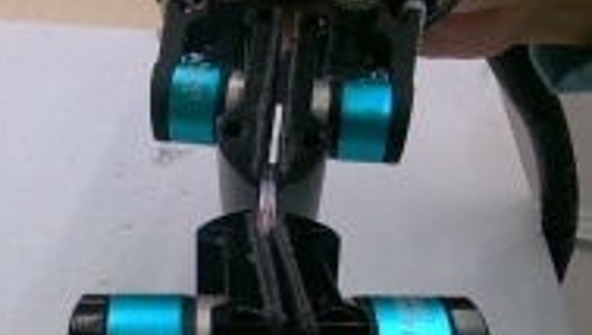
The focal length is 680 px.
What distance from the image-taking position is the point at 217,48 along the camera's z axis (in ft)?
0.479

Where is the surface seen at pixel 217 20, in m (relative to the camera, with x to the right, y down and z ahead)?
(-0.017, -0.031, 0.145)

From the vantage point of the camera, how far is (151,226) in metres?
0.366

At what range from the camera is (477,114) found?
0.489 m

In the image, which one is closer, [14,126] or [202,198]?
[202,198]

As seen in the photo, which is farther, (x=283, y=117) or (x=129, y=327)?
(x=283, y=117)

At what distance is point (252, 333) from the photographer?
8.2 centimetres

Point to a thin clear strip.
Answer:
[270, 183]

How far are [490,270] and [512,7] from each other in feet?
0.551

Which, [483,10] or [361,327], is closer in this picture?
[361,327]

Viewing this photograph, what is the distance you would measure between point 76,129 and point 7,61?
0.110 m

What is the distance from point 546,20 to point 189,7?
14.7 centimetres

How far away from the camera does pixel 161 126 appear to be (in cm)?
13.6

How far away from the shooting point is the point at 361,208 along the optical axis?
39.6 cm

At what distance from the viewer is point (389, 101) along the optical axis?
134mm

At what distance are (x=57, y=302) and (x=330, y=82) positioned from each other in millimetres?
232

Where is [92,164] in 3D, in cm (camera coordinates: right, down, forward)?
(-12.4, -0.2, 40.4)

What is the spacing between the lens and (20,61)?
49.3 cm
